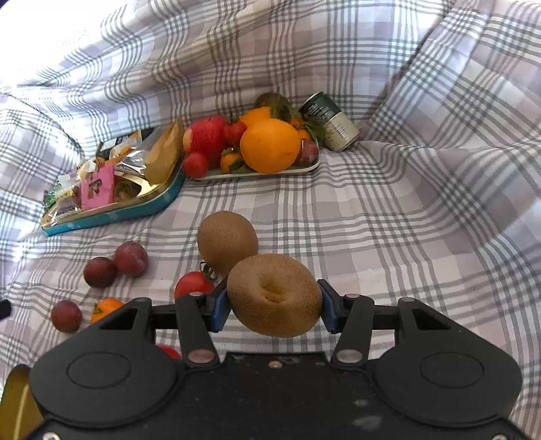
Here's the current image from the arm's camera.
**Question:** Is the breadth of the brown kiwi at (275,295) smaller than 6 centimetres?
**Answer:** Yes

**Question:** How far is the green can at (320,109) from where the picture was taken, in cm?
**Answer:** It's about 35.9 centimetres away.

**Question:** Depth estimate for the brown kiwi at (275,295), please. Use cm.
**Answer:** 10.6 centimetres from the camera.

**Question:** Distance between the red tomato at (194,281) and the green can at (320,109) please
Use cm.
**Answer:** Somewhere around 30.7 centimetres.

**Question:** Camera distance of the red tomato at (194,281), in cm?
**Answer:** 19.3 centimetres or so.

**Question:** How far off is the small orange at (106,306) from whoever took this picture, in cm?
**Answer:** I'd say 18.0 centimetres.

